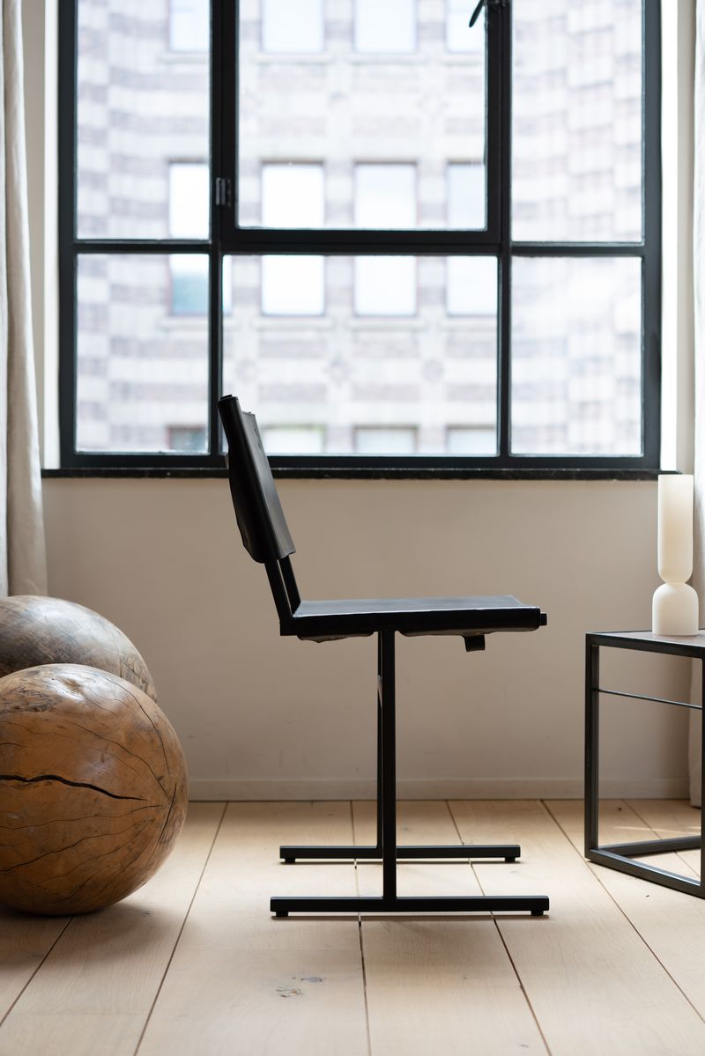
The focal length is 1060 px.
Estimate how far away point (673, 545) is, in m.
2.246
